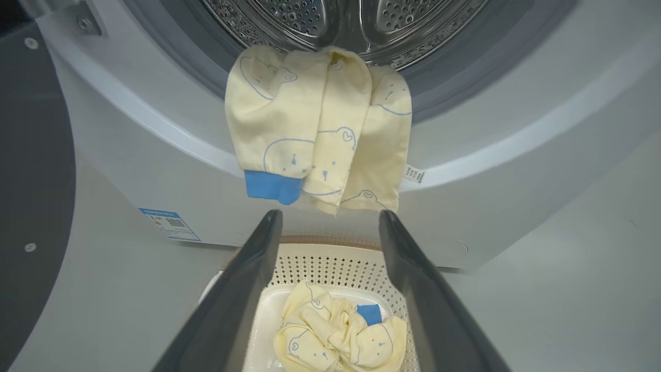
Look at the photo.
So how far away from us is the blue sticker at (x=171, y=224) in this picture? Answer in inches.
17.7 inches

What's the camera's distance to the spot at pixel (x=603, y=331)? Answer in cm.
42.9 centimeters

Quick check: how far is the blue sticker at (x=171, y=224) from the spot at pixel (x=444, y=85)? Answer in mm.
475 millimeters

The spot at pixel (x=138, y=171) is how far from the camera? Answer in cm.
32.1 centimeters

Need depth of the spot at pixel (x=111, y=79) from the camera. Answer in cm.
22.8 centimeters

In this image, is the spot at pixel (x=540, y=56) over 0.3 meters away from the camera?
no

